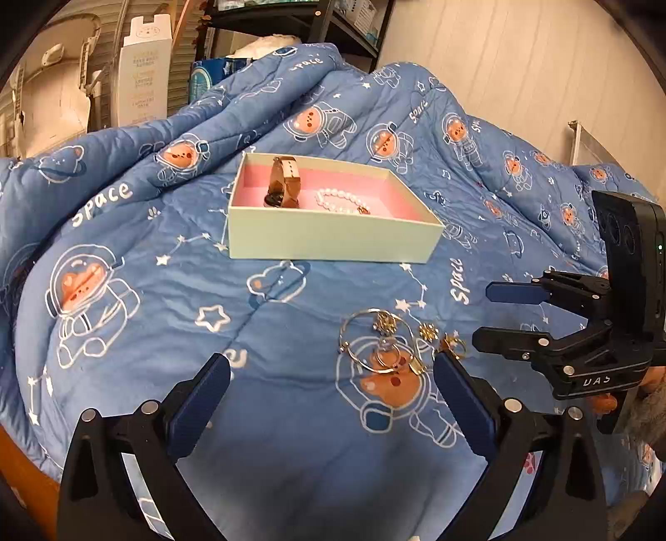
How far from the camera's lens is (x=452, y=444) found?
0.12 meters

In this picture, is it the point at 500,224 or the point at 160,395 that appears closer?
the point at 160,395

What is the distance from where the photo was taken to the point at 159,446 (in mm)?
44

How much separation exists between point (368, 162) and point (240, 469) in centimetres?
43.7

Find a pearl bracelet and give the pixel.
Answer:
(341,202)

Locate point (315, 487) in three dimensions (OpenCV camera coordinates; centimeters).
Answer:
(-0.8, 9.9, 9.2)

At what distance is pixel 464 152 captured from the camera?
1.511 feet

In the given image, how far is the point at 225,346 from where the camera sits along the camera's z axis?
5.66 inches

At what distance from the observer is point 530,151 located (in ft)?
1.69

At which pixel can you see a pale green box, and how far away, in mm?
[333,239], 214 mm

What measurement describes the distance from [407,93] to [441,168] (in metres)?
0.17

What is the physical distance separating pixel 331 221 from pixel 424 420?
16.0 cm

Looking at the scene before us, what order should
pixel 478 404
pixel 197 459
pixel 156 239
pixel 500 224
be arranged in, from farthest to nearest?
pixel 500 224 > pixel 156 239 > pixel 197 459 > pixel 478 404

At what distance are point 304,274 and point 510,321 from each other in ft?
0.73

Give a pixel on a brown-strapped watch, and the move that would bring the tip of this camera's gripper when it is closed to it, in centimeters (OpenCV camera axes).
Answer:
(284,185), offset (-4.9, -13.3, 11.8)

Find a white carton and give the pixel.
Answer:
(143, 67)

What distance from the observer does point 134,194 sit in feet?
0.63

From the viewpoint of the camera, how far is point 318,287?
0.20 metres

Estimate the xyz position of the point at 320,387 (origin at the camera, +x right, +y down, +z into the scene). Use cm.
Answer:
(-0.7, 6.2, 13.9)

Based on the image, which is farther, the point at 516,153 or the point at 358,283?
the point at 516,153

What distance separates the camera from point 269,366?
143 millimetres

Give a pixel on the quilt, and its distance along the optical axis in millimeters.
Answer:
[124, 291], 137 millimeters
